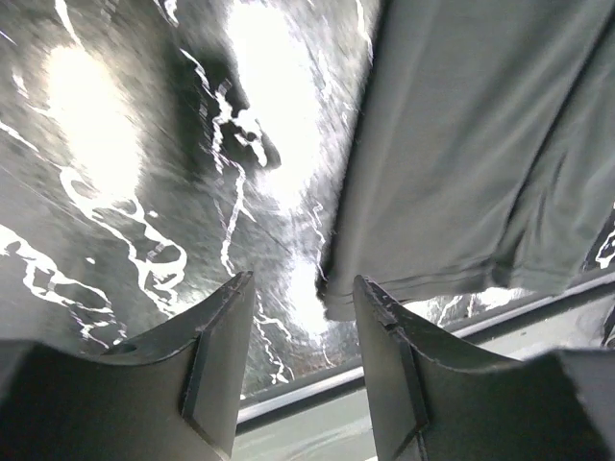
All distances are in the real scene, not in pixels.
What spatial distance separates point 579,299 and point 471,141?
248 mm

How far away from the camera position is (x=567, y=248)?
300 mm

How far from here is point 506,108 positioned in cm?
21.2

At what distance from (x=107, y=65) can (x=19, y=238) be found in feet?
0.29

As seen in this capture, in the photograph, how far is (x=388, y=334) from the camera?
8.8cm

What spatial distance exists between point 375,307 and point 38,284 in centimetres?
17.1

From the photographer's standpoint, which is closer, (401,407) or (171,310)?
(401,407)

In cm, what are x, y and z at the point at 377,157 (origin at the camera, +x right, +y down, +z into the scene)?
(3.7, -4.1, 20.3)

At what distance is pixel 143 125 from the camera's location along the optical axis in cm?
16.1

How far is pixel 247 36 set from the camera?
15.5 cm

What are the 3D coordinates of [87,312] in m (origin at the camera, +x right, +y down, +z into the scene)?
(-0.119, 0.042, 0.200)

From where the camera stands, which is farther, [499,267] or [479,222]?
[499,267]

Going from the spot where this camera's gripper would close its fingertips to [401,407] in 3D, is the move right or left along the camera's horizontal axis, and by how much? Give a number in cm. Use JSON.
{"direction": "right", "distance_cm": 2.1}

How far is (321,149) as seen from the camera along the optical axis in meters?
0.19

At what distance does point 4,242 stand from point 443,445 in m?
0.20

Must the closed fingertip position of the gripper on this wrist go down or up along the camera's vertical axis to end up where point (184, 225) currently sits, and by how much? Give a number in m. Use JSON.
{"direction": "up", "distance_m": 0.024}

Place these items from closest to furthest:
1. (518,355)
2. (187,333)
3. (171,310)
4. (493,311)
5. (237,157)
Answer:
(187,333) < (237,157) < (171,310) < (493,311) < (518,355)

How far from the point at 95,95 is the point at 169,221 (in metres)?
0.06

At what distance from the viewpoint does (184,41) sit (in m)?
0.15

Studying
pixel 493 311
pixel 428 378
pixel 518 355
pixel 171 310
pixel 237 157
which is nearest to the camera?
pixel 428 378

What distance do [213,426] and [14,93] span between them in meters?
0.14

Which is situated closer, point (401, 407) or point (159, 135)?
point (401, 407)

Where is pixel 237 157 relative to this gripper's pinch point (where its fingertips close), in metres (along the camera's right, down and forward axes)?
(-0.032, -0.056, 0.031)

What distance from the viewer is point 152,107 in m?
0.16

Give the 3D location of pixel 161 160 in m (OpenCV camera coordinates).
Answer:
(-0.067, -0.033, 0.171)

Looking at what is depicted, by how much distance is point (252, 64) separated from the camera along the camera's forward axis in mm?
161

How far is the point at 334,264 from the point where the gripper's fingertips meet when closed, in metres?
0.09
